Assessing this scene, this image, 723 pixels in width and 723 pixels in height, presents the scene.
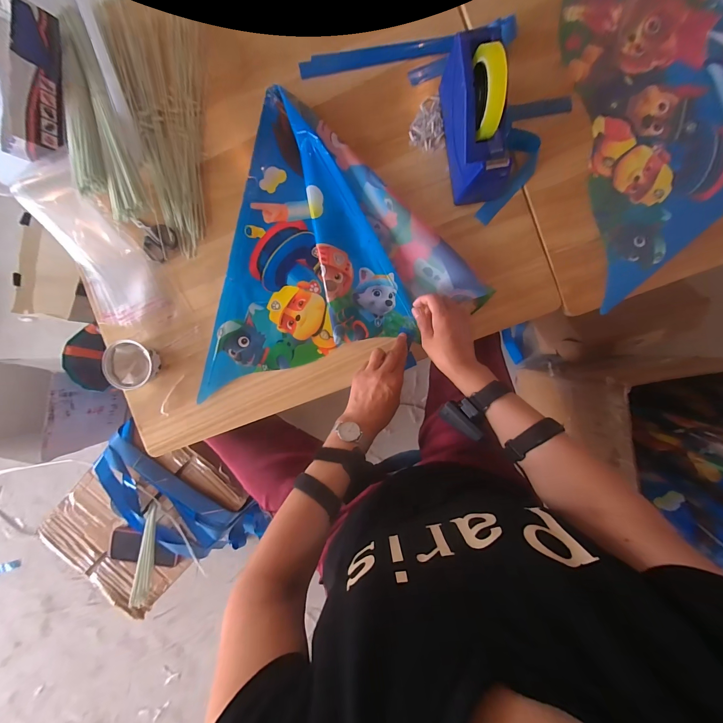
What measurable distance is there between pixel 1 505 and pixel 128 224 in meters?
1.314

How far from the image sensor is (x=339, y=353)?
0.546 m

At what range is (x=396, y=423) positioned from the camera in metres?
1.088

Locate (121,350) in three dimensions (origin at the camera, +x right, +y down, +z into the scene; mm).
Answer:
(-412, -18, 529)

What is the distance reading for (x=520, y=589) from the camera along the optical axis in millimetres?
229

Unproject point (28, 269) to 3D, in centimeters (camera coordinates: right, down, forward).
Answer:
(-89.9, -24.8, 83.4)

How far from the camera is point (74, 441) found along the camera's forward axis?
3.038 ft

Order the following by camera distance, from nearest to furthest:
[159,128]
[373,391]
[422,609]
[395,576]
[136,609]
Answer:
[422,609]
[395,576]
[373,391]
[159,128]
[136,609]

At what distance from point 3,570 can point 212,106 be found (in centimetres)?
172.0

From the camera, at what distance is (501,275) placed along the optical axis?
1.761 feet

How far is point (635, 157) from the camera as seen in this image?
529mm

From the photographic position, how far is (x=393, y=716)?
174 mm

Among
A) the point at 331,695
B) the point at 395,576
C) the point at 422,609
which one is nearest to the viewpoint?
the point at 331,695

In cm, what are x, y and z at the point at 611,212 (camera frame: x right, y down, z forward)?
(42.9, -25.6, 53.0)

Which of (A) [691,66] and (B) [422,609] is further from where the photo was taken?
(A) [691,66]

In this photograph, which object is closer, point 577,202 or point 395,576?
point 395,576

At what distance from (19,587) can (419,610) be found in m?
1.650

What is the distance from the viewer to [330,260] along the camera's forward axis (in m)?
0.528

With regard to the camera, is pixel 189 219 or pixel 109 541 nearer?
pixel 189 219

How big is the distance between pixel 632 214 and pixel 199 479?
1.067 meters

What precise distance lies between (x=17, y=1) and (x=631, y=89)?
0.979 metres

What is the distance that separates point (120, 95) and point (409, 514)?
737 mm

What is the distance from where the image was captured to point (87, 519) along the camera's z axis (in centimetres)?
79.4
